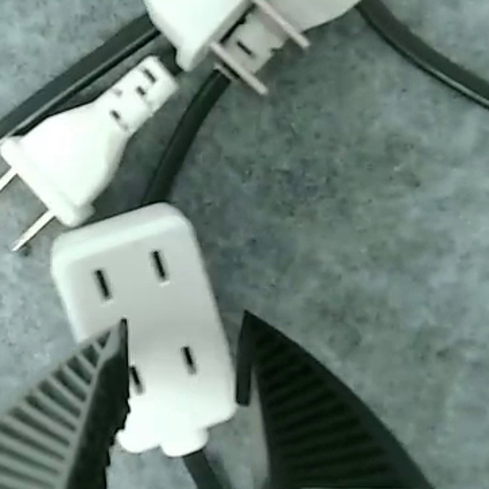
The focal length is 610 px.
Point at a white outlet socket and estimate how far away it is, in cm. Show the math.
Position in the image: (144, 321)
Edges: (111, 218), (189, 452)
Size in the image = sqrt((189 - 111)^2 + (452 - 218)^2) = 247 px
Physical size ≈ 5.1 cm
Distance = focal length * physical size / size in the image = 610 * 5.1 / 247 = 12.6 cm
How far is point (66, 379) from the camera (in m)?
0.10
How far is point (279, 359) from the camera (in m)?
0.11
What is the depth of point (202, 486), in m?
0.15
